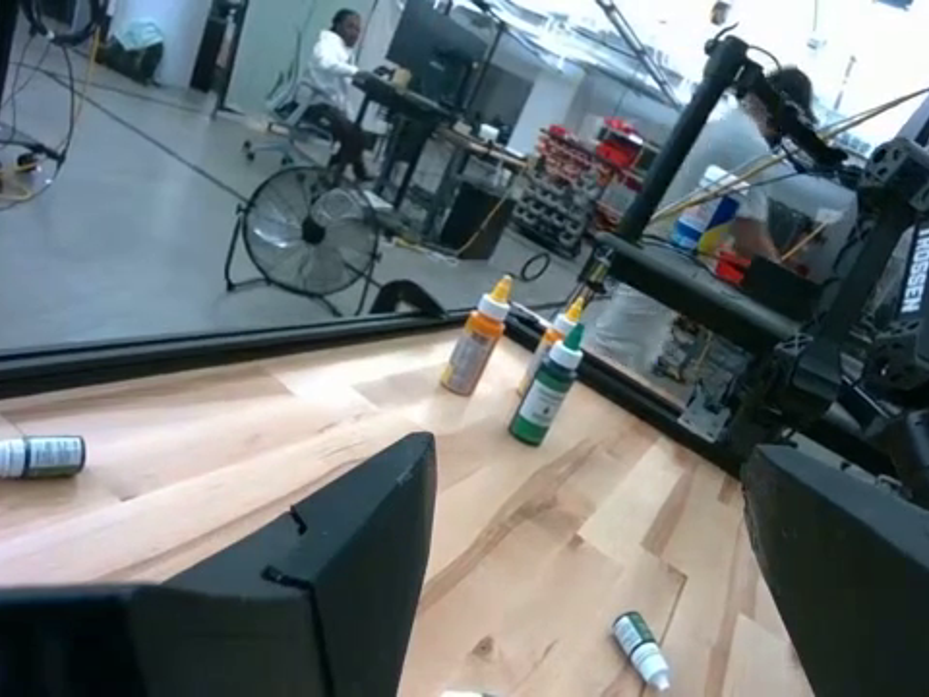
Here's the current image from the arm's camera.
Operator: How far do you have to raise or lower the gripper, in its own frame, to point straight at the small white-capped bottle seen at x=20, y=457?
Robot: Move the gripper 3.6 in down.
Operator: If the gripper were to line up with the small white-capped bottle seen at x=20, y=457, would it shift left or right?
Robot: Left for the small white-capped bottle seen at x=20, y=457.
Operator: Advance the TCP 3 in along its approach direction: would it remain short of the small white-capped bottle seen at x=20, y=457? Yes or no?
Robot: yes
